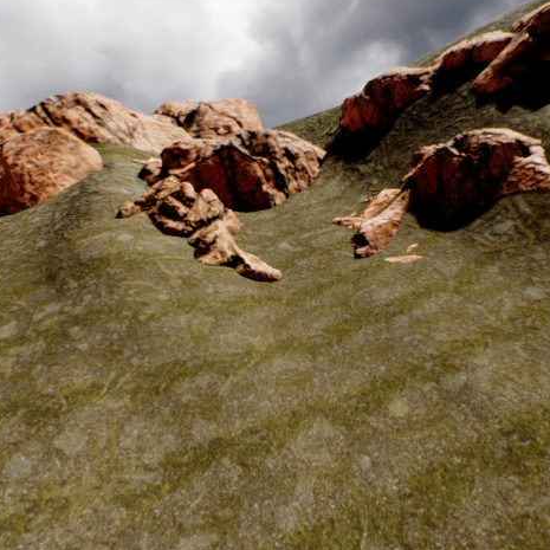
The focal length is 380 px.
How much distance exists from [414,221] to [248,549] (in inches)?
601

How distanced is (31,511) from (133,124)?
171 ft

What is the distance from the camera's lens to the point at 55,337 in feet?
51.7

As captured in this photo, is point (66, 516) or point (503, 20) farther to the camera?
point (503, 20)

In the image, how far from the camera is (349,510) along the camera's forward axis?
9.24 meters

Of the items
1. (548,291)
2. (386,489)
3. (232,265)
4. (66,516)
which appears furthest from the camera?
(232,265)

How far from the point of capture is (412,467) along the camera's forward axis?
31.2 ft

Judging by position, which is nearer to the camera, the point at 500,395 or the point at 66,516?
the point at 500,395

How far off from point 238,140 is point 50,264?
15.7 metres

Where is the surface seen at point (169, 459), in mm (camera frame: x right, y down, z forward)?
(-2925, 5223, 11582)

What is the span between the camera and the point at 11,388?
14233 millimetres

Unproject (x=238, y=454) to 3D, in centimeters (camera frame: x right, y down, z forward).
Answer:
(-96, 500, 1114)

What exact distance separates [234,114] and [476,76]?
43.7 meters

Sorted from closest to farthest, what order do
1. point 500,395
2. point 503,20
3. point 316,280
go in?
point 500,395 < point 316,280 < point 503,20

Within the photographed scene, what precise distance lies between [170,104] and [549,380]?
207 feet

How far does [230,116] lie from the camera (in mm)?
59730

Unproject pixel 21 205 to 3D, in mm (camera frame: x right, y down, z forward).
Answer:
(-17059, -4876, 27472)

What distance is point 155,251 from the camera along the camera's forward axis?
19.4 meters

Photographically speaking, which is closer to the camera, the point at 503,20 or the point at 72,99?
the point at 503,20

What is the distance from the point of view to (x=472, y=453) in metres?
9.17

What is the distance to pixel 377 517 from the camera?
895 cm

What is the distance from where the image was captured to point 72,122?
48.4 m

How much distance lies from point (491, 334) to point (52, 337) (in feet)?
52.7
